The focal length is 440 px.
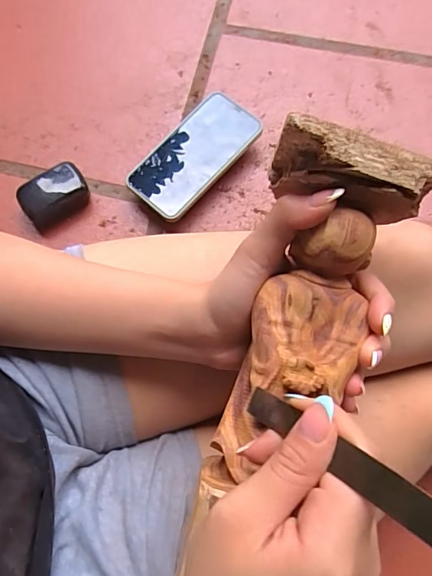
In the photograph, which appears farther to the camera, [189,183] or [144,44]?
[144,44]

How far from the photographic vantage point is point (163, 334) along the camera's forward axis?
284 mm

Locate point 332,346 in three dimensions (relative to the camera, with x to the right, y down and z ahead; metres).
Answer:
(0.064, 0.033, 0.248)

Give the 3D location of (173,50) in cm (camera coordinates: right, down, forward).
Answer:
(-5.7, -30.2, 59.8)

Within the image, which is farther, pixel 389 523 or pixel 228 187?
pixel 228 187

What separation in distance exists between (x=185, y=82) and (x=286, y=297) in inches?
16.89

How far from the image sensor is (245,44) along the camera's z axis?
0.607 metres

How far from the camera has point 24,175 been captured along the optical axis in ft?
1.770

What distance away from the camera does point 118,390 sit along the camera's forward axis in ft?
1.068

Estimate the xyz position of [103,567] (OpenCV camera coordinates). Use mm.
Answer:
(-72, 180, 268)

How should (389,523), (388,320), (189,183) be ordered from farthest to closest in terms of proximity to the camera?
(189,183), (389,523), (388,320)

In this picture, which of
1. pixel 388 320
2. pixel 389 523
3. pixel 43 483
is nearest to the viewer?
pixel 388 320

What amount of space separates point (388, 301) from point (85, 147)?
428 mm

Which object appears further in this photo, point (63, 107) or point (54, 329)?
point (63, 107)

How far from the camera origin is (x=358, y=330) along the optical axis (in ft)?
0.815

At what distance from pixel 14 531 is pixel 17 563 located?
0.061ft

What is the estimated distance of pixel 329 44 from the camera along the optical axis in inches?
24.13

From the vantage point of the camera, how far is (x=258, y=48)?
0.604 metres

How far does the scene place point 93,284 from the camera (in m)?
0.287

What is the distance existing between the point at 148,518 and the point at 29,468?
0.287 ft

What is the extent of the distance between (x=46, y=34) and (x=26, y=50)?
3.6 centimetres

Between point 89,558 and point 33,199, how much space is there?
37.5cm

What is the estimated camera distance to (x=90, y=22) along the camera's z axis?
61.6cm
